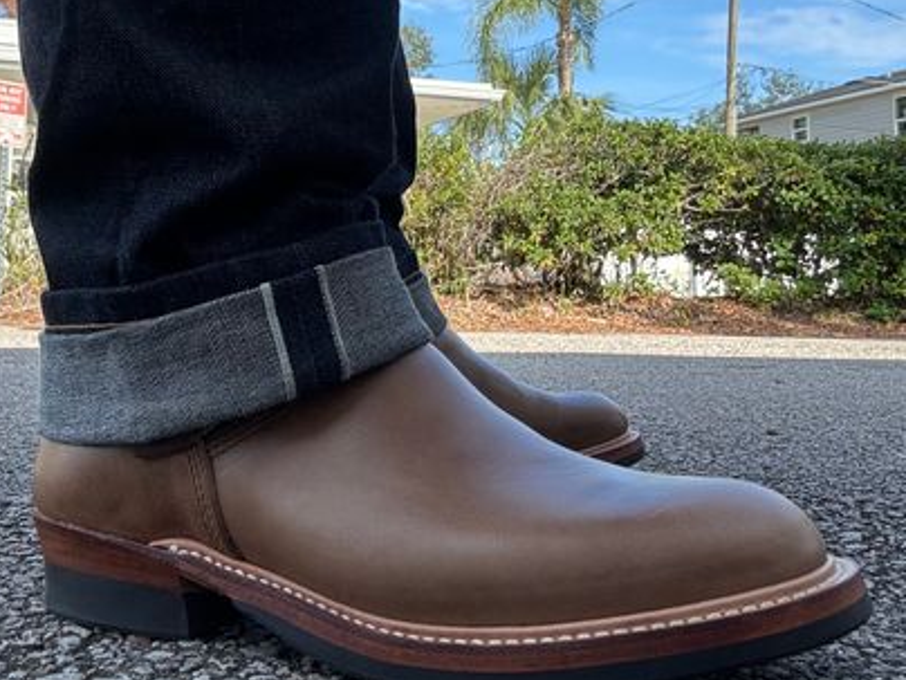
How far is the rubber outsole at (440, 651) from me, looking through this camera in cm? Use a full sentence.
Seen from the camera, the rubber outsole at (440, 651) lies at a depth of 61.2 cm.
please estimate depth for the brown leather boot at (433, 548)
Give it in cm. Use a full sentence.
From the lens, the brown leather boot at (433, 548) is about 62.8 cm away.
